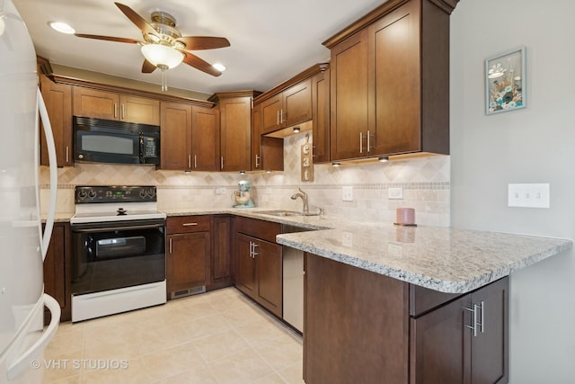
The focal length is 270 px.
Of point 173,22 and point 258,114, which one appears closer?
point 173,22

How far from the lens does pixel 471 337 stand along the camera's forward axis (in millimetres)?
1137

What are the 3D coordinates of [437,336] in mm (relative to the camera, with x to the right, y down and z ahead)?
(548, 527, 998)

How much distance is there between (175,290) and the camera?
2.84 m

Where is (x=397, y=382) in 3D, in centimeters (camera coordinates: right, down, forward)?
(39, 68, 97)

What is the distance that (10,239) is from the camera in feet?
2.13

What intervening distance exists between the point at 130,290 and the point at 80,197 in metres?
1.10

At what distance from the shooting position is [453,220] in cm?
173

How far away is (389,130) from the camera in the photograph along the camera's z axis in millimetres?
1736

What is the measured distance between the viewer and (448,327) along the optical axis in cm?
103

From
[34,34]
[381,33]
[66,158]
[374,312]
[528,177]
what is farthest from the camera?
[66,158]

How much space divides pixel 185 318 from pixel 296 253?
1245 millimetres

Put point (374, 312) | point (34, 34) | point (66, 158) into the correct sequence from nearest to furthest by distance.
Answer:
point (374, 312) < point (34, 34) < point (66, 158)

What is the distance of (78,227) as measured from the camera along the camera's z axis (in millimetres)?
2361

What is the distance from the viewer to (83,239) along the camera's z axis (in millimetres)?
2371

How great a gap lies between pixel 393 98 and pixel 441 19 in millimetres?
555

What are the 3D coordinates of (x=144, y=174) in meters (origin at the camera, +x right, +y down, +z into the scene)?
(-1.69, -0.21, 3.23)

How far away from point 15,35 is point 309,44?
6.79 feet

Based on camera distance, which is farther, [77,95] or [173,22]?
[77,95]

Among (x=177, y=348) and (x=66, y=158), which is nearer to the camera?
(x=177, y=348)

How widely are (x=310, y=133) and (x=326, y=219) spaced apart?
1043 mm

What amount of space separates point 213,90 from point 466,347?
3.53 metres

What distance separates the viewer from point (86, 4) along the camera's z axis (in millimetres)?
1864
